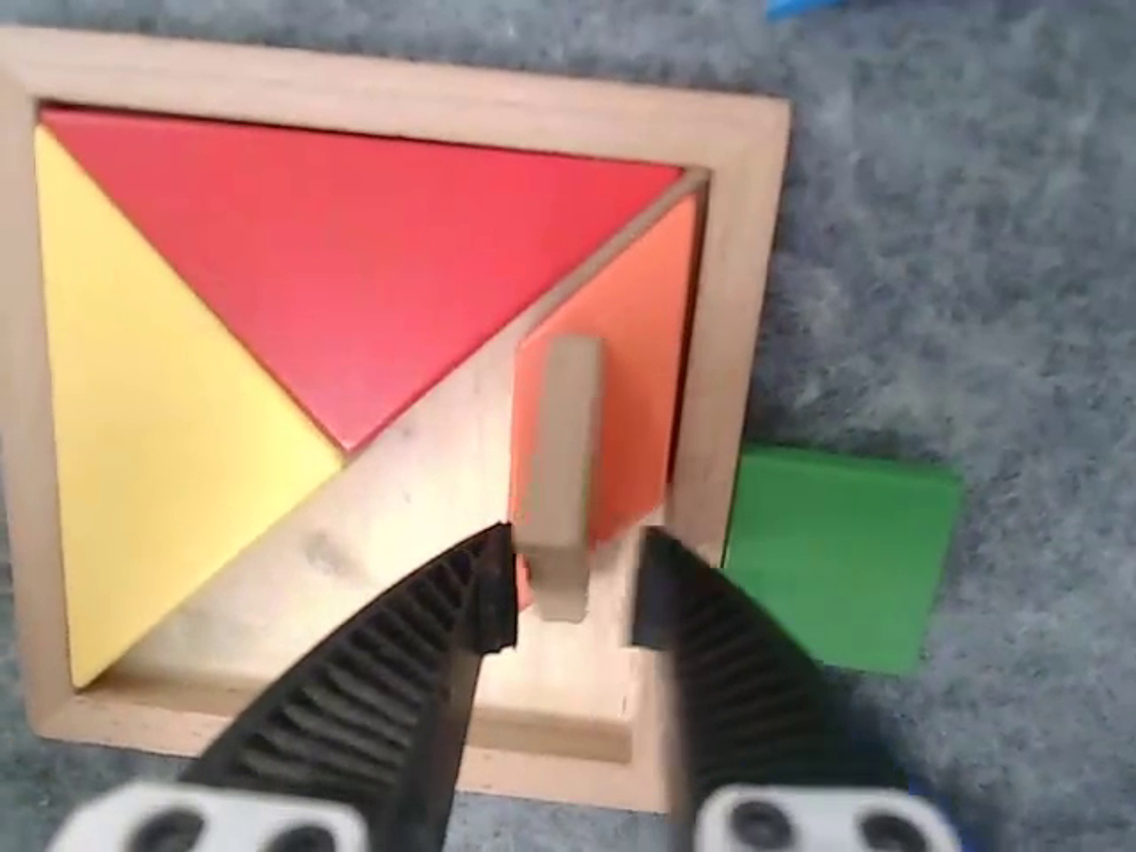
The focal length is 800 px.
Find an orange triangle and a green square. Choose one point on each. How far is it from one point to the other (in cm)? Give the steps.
Orange triangle: pixel (639, 339), depth ≈ 12.3 cm
Green square: pixel (844, 556), depth ≈ 12.9 cm
Gap across the image ≈ 4.7 cm
Depth gap = 12.9 - 12.3 = 0.6 cm
Straight-line distance = sqrt(gap across the image^2 + depth gap^2) = sqrt(4.7^2 + 0.6^2) = 4.7 cm
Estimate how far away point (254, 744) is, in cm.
8.1
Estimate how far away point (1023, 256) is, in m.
0.124
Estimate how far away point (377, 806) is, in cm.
7.6
